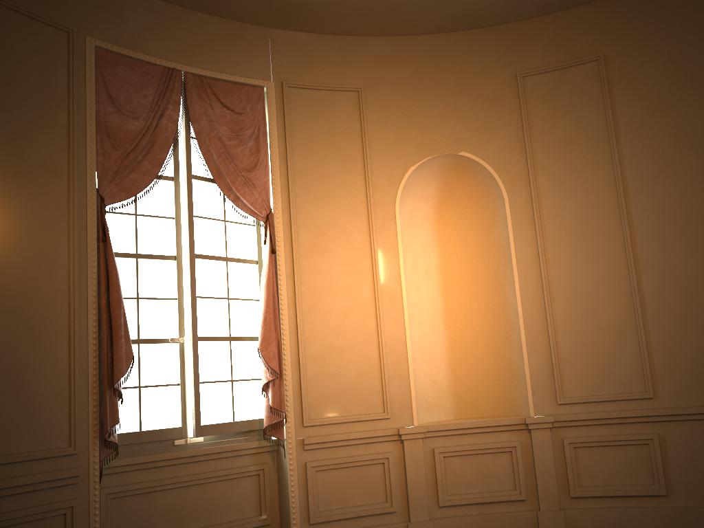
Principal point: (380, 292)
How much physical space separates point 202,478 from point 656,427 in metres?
3.38

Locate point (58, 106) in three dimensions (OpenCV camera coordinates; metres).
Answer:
(-2.10, -1.21, 3.98)

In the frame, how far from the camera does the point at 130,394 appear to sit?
4238mm

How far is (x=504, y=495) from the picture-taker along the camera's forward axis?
478cm

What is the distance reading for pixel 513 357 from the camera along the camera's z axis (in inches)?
202

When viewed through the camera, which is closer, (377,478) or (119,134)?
(119,134)

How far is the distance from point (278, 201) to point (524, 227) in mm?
2036

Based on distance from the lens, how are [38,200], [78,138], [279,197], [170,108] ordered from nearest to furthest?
[38,200] → [78,138] → [170,108] → [279,197]

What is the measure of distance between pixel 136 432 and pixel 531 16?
4.61 meters

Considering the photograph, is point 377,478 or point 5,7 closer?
point 5,7

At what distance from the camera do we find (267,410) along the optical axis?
4589 millimetres

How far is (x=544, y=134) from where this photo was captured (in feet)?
16.8

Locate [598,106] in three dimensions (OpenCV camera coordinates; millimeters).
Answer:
(1794, -1522, 5010)

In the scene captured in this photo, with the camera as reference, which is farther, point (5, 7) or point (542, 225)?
point (542, 225)

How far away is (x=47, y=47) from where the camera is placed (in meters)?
3.98

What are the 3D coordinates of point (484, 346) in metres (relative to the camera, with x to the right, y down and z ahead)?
(0.92, 0.48, 5.37)

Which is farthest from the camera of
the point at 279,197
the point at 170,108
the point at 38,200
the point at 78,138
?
the point at 279,197

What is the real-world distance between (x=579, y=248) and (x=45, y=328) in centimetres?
389

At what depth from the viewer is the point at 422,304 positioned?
5.38 metres

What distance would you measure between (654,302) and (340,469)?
273cm

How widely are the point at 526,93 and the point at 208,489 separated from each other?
4090 mm

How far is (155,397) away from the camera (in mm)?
4326

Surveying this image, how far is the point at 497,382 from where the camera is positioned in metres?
5.28
